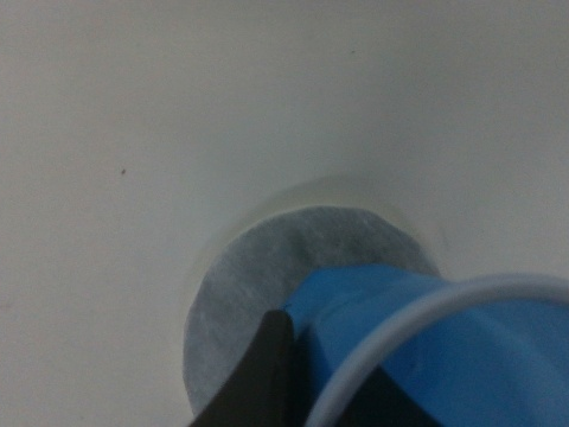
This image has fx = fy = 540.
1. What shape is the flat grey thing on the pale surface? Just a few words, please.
Round, like a disc
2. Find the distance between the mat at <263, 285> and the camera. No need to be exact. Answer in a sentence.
I'd estimate 18 centimeters.
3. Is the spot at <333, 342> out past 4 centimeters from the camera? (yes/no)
yes
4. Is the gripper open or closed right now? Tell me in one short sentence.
The gripper looks closed around the wall of the blue cup.
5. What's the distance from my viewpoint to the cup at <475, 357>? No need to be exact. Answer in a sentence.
I'd say 18 centimeters.
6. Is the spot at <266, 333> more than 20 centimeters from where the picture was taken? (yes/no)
no
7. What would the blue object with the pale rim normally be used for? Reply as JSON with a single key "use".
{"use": "holding drinks"}
